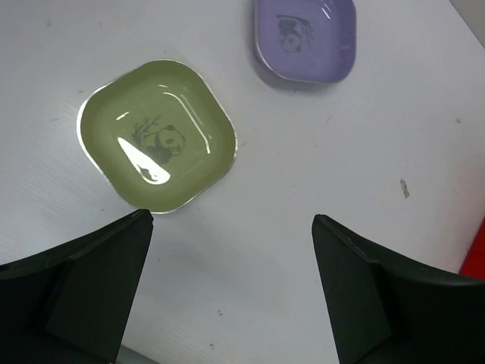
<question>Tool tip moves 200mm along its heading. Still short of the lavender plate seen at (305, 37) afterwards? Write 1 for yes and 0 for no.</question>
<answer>1</answer>
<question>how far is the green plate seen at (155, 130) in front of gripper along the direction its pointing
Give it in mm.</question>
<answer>Around 177mm forward.</answer>
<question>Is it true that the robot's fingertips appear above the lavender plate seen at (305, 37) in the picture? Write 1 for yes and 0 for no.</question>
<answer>0.</answer>
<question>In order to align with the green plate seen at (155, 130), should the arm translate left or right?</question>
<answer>Looks like left.</answer>
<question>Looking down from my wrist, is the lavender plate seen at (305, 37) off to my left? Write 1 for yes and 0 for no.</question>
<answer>0</answer>
